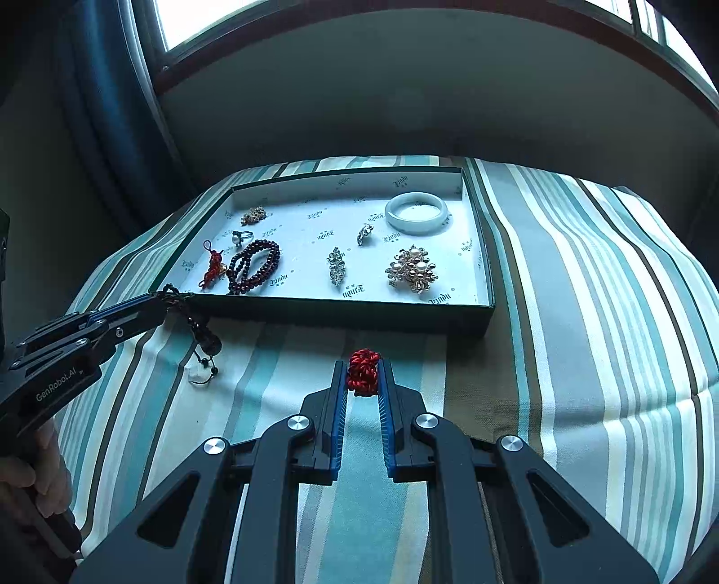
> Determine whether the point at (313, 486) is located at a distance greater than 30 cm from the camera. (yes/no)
no
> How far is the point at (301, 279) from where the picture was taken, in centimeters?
25.2 cm
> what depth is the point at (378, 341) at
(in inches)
7.9 in
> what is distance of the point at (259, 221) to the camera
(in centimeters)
33.7 cm
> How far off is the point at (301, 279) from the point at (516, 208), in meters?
0.283 m
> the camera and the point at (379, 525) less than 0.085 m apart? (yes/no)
no
